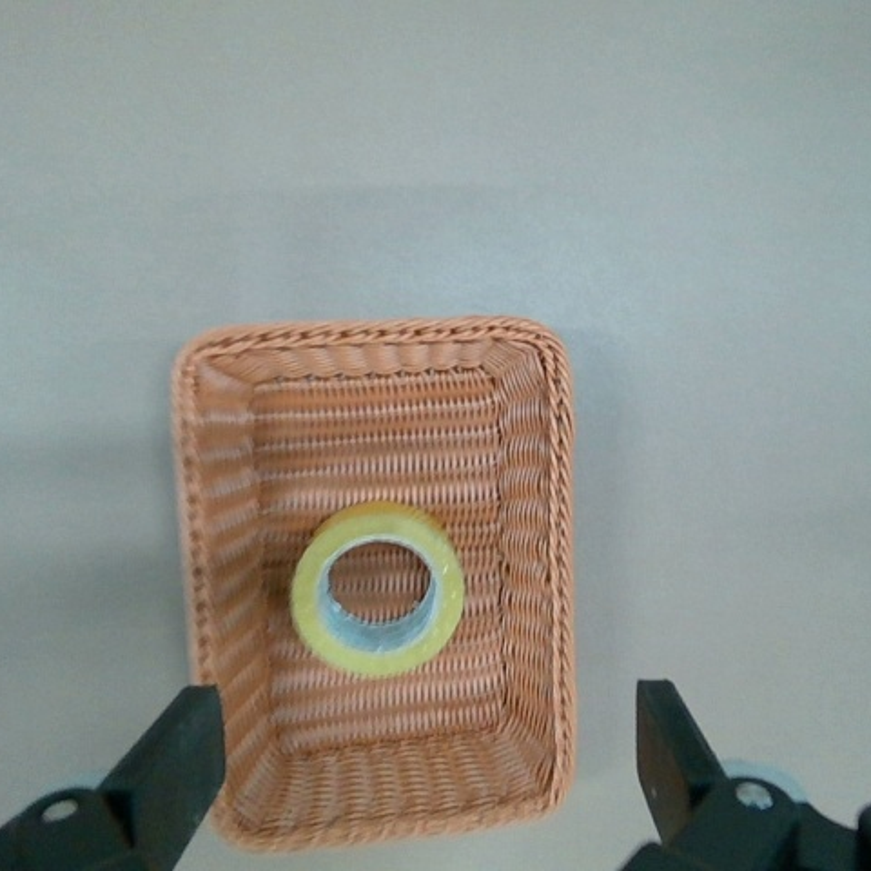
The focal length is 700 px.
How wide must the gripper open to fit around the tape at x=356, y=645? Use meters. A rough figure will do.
Approximately 0.11 m.
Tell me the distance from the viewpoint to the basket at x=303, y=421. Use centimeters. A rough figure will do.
Approximately 48 cm.
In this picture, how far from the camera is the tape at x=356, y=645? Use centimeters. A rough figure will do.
Approximately 46 cm.
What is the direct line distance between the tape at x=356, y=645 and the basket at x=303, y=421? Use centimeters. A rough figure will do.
Approximately 15 cm.
